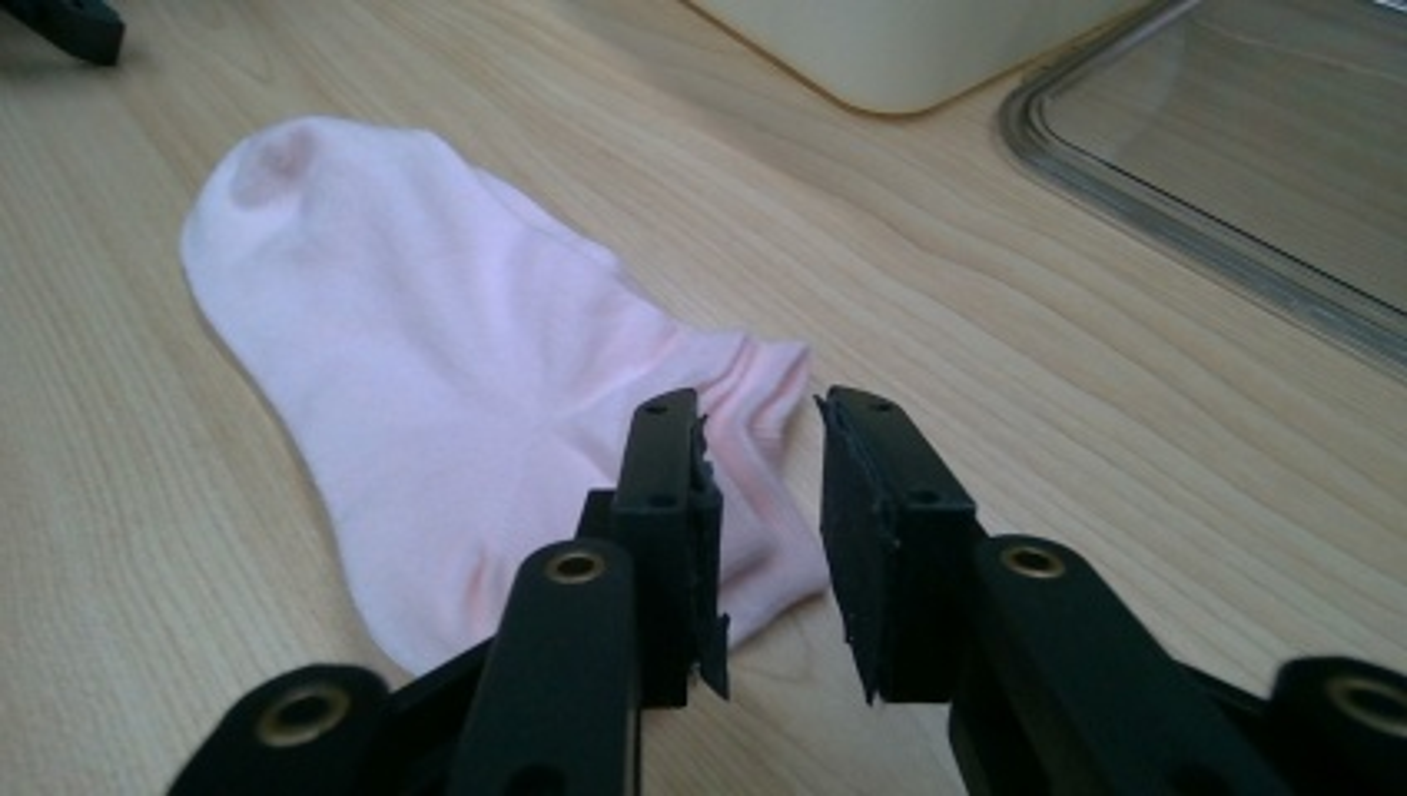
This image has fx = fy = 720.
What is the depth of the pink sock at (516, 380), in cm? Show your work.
Actual size ≈ 12.6 cm
Opposite edges: (274, 404), (803, 353)
Apparent size = √((803 − 274)² + (404 − 353)²) = 531 px
Distance from the camera = focal length × actual size ÷ apparent size = 720 × 12.6 ÷ 531 = 17.1 cm
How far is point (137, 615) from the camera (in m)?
0.139
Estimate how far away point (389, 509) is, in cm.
15.2
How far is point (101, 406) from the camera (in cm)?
16.8
